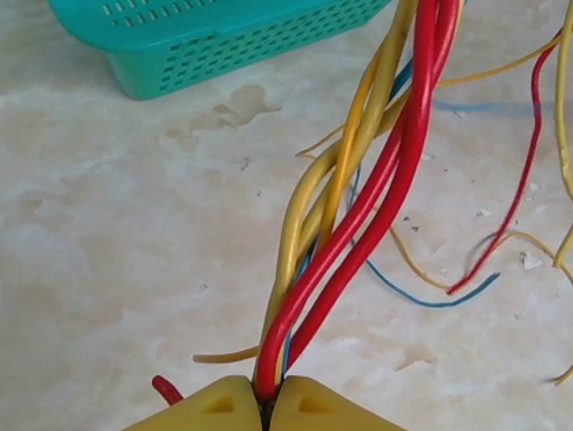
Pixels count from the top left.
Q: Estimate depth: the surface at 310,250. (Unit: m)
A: 0.089 m
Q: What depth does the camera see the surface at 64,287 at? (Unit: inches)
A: 11.3 in
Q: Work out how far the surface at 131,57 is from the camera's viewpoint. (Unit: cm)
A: 27.2 cm
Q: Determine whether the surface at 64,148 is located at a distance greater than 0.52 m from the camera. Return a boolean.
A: false
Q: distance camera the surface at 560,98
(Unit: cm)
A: 41.1 cm
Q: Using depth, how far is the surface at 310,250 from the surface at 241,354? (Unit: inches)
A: 8.0 in
